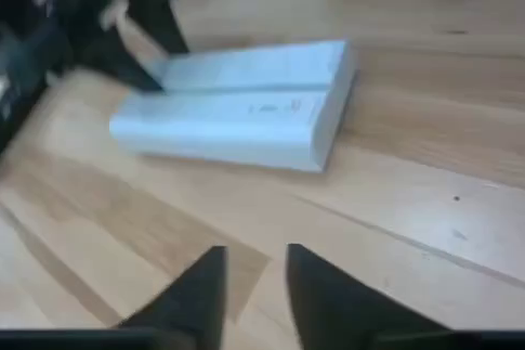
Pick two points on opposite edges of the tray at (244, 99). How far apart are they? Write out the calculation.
Real span ≈ 8.3 cm
Edges: (224, 160), (237, 50)
Span in the image = √((237 − 224)² + (160 − 50)²) = 111 px
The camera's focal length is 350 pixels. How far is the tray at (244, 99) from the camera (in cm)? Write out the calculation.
Depth = focal length × real span ÷ span in the image = 350 × 8.3 ÷ 111 = 26.2 cm
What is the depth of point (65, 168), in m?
0.387
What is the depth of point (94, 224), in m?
0.322
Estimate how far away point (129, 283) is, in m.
0.273
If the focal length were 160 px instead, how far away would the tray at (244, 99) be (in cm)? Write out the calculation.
Depth = focal length × real span ÷ span in the image = 160 × 8.3 ÷ 111 = 12.0 cm
